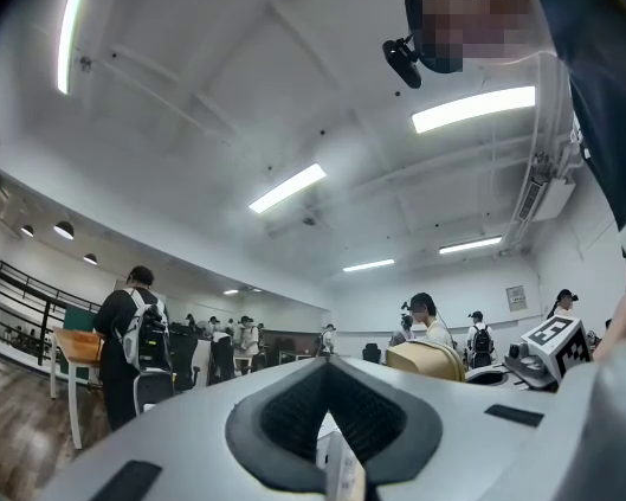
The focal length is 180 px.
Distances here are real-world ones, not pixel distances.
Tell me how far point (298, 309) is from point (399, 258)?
3.919 meters

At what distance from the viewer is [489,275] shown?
3.308 metres

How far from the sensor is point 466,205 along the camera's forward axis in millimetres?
2733

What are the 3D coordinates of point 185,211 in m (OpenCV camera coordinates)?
(-2.277, -0.734, 2.868)

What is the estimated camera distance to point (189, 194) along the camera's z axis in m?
2.981

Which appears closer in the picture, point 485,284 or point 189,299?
point 485,284

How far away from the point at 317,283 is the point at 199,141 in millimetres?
4635

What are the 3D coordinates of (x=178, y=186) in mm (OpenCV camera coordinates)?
(-2436, -1195, 2813)

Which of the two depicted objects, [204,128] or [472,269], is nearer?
[204,128]

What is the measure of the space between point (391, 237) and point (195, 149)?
427.3cm

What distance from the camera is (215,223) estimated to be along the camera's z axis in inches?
131.33

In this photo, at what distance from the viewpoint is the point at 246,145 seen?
2.567 meters

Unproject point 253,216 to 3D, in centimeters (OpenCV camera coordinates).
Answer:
(-131.3, -77.3, 391.7)

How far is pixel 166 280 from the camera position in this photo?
521.7 centimetres

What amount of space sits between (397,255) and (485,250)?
2.344 meters

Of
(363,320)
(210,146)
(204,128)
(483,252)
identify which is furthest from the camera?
(363,320)

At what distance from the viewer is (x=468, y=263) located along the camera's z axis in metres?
3.735

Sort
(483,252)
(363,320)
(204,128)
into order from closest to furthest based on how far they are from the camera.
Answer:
(204,128), (483,252), (363,320)

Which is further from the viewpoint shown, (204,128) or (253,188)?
(253,188)

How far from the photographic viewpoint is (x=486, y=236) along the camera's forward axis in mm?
2988

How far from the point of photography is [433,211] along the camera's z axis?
3.067 metres

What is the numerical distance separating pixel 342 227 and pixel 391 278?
233.5 cm

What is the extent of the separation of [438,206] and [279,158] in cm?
297.9
